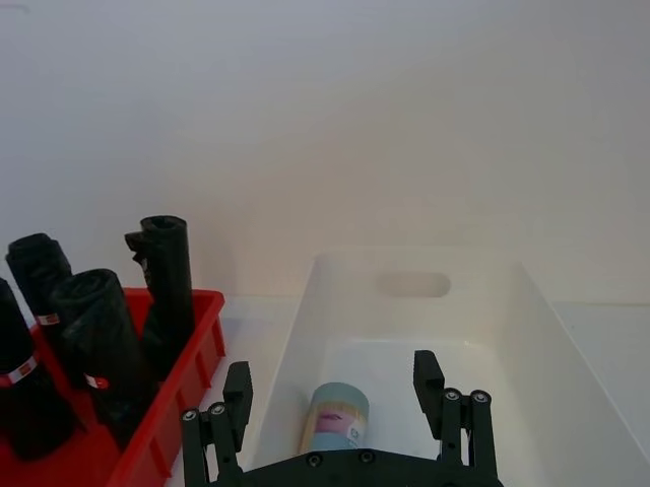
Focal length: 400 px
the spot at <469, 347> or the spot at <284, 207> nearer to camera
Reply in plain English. Of the two, the spot at <469, 347> and the spot at <284, 207>, the one nearest the camera is the spot at <469, 347>.
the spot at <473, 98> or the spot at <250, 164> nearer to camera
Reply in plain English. Of the two, the spot at <473, 98> and the spot at <250, 164>, the one nearest the camera is the spot at <473, 98>.
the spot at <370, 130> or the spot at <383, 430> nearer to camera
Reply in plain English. Of the two, the spot at <370, 130> and the spot at <383, 430>, the one nearest the camera is the spot at <383, 430>.
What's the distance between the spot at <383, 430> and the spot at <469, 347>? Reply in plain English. As the crow flies, the spot at <383, 430> to the spot at <469, 347> is 13.3cm.
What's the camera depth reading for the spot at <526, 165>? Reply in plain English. The depth at the spot at <526, 165> is 41.3cm.
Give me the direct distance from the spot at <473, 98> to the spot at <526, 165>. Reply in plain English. The distance of the spot at <473, 98> from the spot at <526, 165> is about 9.1cm.
